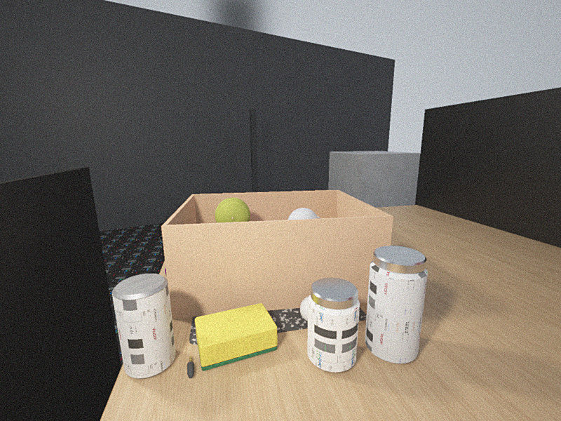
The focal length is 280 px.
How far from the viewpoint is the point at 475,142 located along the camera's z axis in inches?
41.63

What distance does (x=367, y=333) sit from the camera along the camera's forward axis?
417 mm

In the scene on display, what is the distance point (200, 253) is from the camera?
0.479 m

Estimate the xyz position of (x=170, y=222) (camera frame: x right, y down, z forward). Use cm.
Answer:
(-19.1, 2.1, 49.0)

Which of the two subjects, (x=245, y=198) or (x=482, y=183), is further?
(x=482, y=183)

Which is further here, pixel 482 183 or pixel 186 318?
pixel 482 183

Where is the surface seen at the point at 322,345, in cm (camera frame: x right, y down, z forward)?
(5.4, 17.6, 37.0)

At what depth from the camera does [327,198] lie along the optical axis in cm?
79.5

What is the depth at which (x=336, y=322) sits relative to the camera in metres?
0.356

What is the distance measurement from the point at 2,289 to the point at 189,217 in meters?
0.402

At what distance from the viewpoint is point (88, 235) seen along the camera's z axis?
1.003m

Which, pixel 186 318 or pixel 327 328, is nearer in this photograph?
pixel 327 328

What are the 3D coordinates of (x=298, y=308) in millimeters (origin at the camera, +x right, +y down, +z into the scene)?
(33, 182, 526)

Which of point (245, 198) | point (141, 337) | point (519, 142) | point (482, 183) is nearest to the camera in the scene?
point (141, 337)

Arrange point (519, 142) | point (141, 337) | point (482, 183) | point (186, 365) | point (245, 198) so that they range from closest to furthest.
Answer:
point (141, 337) → point (186, 365) → point (245, 198) → point (519, 142) → point (482, 183)

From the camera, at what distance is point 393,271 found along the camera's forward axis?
36.4cm

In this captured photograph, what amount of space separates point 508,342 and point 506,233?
2.195ft

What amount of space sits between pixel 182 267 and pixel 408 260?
1.154ft

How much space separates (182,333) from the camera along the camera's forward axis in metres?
0.460

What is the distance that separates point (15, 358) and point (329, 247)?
72.0 centimetres

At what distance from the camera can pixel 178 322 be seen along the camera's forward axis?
49.0cm

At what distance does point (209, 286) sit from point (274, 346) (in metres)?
0.154

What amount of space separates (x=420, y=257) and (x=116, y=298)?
0.391 meters
